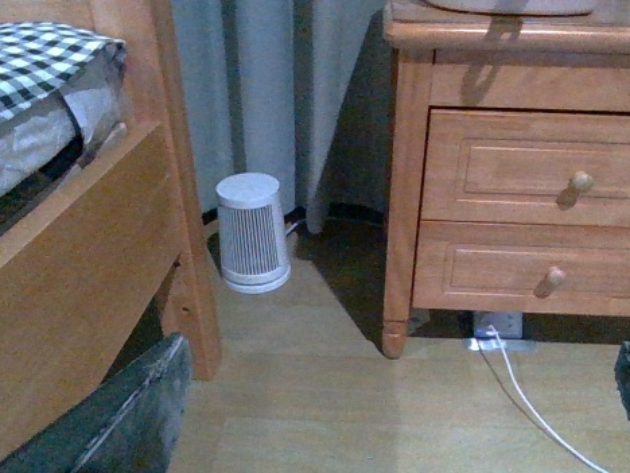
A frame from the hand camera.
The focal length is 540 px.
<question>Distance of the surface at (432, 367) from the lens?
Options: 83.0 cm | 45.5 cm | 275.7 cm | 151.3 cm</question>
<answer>83.0 cm</answer>
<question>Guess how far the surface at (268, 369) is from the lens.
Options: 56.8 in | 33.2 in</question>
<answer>33.2 in</answer>
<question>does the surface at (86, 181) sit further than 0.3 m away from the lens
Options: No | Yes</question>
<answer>Yes</answer>
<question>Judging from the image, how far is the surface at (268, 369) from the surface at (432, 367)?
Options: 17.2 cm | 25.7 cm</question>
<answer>25.7 cm</answer>
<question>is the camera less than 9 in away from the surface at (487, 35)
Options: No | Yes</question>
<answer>No</answer>
